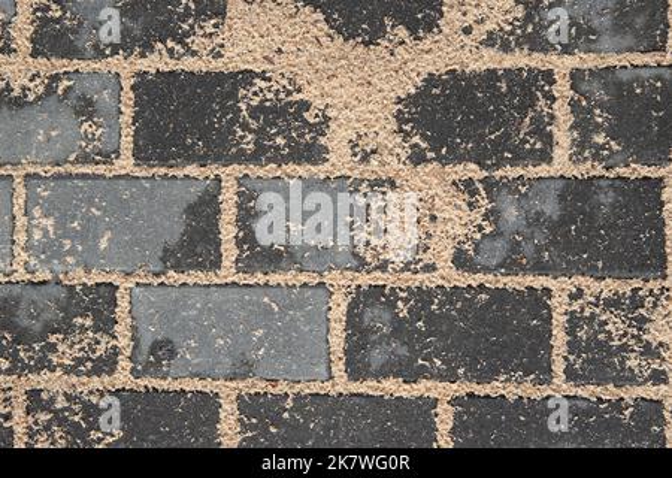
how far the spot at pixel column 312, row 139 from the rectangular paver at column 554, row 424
approximately 0.36m
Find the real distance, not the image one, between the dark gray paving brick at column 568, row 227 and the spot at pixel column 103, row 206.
approximately 0.44m
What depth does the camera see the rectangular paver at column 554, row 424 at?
approximately 1.23m
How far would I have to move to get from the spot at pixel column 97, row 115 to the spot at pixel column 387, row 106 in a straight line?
approximately 0.28m
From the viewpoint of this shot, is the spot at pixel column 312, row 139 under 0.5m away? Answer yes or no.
no
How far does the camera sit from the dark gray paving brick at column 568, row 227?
approximately 1.22m
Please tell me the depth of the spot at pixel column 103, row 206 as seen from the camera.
approximately 1.24m
